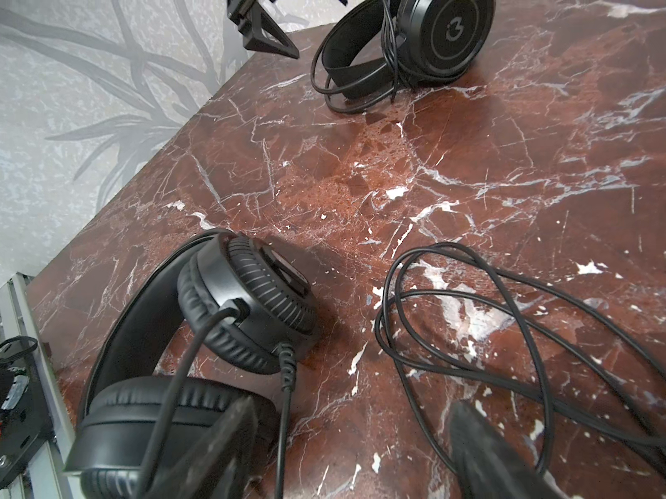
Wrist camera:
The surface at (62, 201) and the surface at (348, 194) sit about 605 millimeters from each other.
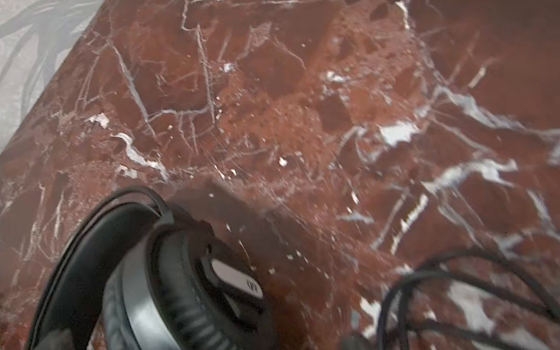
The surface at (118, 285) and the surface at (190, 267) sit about 38 millimeters from each other.
